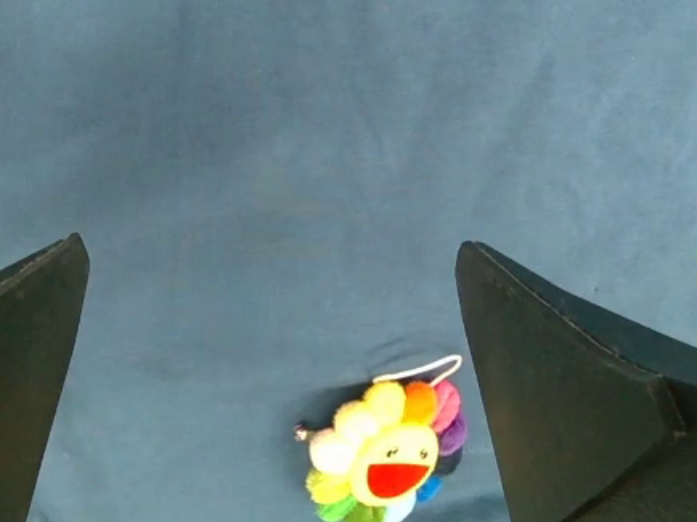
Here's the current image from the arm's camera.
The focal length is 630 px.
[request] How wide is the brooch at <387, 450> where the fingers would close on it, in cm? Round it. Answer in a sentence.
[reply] Measured across, the brooch at <387, 450> comes to 7 cm.
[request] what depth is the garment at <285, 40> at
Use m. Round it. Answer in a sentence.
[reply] Looking through the camera, the garment at <285, 40> is about 0.20 m away.
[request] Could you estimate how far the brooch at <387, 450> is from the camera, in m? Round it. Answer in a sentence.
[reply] From the viewpoint of this photo, the brooch at <387, 450> is 0.24 m away.
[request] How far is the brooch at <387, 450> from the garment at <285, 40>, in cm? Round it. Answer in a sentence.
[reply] A string stretched from the brooch at <387, 450> to the garment at <285, 40> would measure 16 cm.
